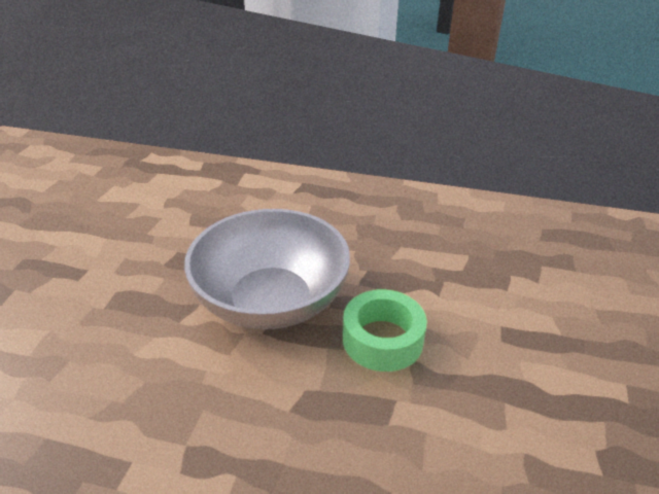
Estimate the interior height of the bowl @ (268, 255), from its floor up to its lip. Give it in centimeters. 3.1 cm
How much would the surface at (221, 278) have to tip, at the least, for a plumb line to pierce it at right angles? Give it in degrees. 37°
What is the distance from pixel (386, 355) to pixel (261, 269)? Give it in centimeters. 11.6 cm
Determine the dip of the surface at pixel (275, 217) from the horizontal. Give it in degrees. 83°
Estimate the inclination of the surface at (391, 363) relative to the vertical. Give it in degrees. 0°
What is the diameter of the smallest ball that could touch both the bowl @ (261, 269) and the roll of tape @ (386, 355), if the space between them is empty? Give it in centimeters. 0.8 cm
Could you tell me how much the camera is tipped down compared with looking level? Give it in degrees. 39°
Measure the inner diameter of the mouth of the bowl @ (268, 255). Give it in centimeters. 9.5 cm
